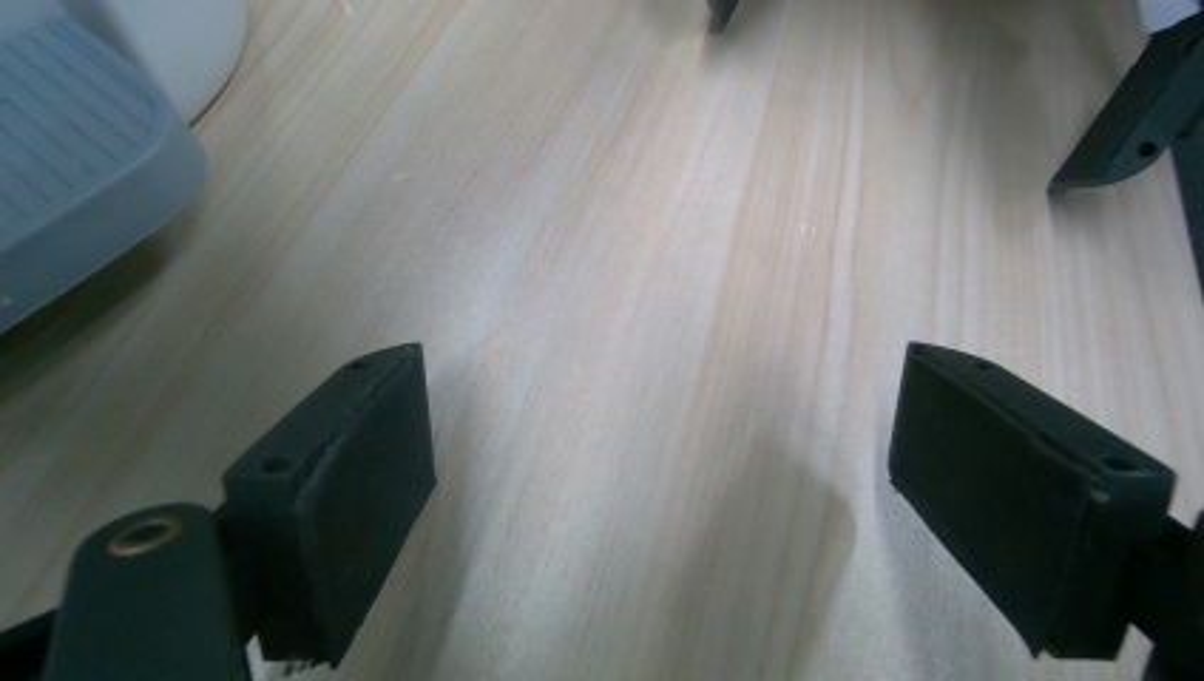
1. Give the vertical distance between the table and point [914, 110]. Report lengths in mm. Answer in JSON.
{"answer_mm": 0}
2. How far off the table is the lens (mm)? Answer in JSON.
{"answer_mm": 107}
